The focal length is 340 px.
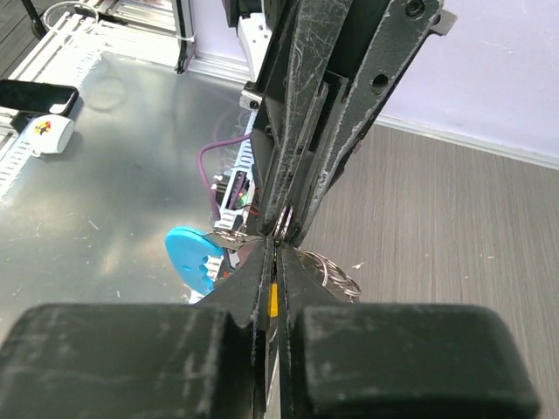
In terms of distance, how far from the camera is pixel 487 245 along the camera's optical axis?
59.8 centimetres

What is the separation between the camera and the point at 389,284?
21.34 inches

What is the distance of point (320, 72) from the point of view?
149mm

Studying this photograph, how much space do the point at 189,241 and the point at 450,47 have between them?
0.625m

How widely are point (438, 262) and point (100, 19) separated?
0.857m

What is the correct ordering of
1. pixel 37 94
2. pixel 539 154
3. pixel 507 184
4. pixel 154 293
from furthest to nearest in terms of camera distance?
pixel 539 154 > pixel 507 184 > pixel 37 94 > pixel 154 293

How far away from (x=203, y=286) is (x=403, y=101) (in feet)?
2.094

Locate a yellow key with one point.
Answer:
(272, 301)

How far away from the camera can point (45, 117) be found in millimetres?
571

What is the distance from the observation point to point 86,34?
717 mm

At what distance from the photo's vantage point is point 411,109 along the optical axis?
71.8 cm

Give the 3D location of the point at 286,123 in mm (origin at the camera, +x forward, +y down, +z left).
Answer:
(148, -37, -2)

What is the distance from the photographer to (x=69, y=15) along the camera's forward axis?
73.7 cm

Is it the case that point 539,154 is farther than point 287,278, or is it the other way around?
point 539,154

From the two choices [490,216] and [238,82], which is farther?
[238,82]

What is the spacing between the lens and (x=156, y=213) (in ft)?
1.797

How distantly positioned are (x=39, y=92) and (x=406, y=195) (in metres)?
0.693

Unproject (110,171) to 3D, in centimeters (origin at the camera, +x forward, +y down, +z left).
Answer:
(57.3, -6.3, 28.7)
